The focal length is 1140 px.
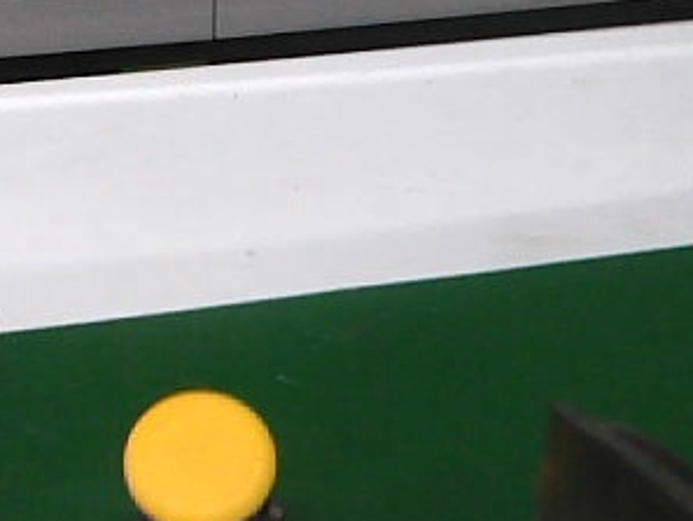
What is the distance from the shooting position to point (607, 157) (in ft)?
1.790

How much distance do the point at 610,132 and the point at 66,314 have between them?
0.267 meters

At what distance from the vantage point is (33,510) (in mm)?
349

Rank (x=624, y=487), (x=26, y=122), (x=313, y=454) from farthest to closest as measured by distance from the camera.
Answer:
(x=26, y=122) > (x=313, y=454) > (x=624, y=487)

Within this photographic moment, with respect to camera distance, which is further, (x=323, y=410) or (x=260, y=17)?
(x=260, y=17)

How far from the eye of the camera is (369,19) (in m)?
0.570

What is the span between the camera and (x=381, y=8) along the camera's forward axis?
0.564 metres

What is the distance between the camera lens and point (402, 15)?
0.573m

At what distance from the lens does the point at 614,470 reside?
102mm

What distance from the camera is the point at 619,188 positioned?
535mm

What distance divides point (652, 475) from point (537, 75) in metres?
0.492

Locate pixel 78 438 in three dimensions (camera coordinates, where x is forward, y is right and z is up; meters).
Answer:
(0.364, -0.087, -0.057)

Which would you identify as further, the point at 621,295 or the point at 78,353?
the point at 621,295

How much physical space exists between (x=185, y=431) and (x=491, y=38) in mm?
355

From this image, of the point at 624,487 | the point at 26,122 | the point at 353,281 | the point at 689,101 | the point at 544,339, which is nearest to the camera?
the point at 624,487

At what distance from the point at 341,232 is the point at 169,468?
0.223 metres

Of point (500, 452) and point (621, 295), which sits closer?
point (500, 452)

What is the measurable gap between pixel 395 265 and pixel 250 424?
7.91 inches

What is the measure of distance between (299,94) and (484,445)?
0.234 m

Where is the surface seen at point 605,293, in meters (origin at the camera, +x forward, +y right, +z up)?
(0.417, 0.090, -0.011)

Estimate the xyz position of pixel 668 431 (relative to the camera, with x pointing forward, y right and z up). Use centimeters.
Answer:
(38.8, 10.3, -5.5)

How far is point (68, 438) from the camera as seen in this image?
0.364 meters

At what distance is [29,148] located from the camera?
51.8 centimetres
